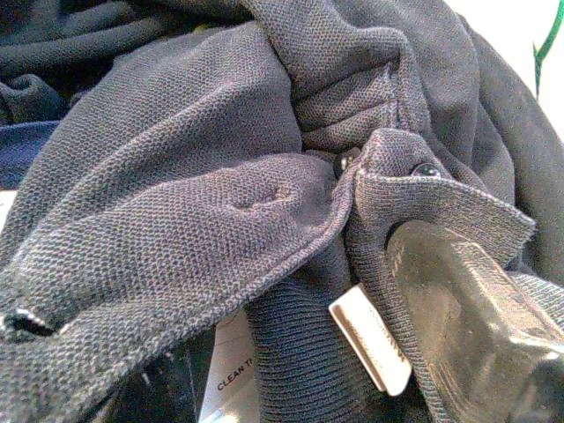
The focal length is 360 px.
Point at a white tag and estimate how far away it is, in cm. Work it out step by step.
Pixel: (369, 337)
Edges: (342, 295), (403, 391)
Span in the image = sqrt((403 - 342)^2 + (391 - 295)^2) = 114 px
Physical span ≈ 2.6 cm
Depth = focal length * physical span / span in the image = 360 * 2.6 / 114 = 8.2 cm
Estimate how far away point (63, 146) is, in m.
0.076
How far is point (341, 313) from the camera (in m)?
0.090
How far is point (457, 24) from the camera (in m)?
0.125
